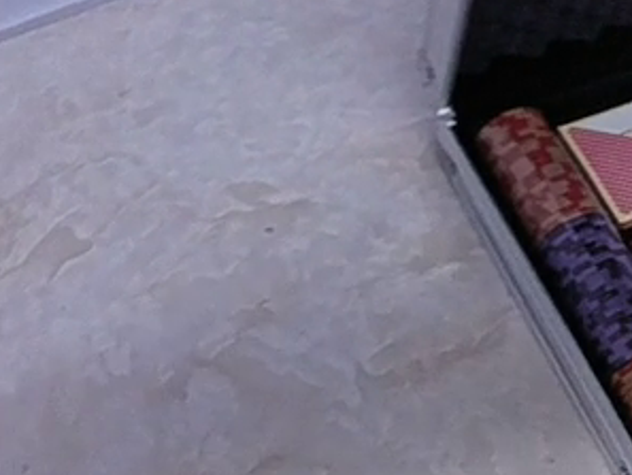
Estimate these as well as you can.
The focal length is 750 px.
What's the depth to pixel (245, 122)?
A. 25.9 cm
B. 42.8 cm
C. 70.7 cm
B.
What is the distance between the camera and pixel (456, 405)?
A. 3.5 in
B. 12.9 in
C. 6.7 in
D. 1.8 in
B.
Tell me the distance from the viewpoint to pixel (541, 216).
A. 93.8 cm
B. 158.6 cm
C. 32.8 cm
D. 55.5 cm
C.
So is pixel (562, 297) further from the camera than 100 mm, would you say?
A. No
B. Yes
B.
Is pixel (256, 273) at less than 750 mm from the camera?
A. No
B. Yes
B.
